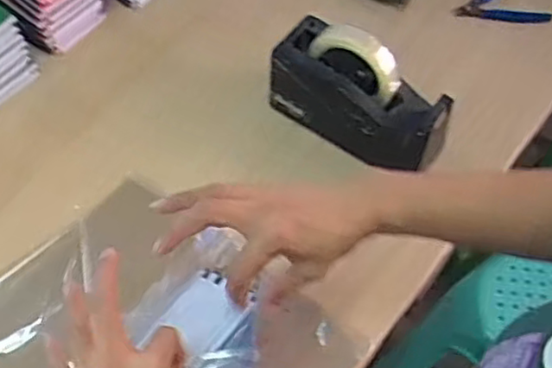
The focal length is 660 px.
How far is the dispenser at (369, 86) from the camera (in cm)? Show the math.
Edge pixels: (274, 47), (442, 149)
Actual size ≈ 22.5 cm
Size in pixels = sqrt((442 - 274)^2 + (149 - 47)^2) = 197 px
Depth = focal length * actual size / size in pixels = 660 * 22.5 / 197 = 75.4 cm
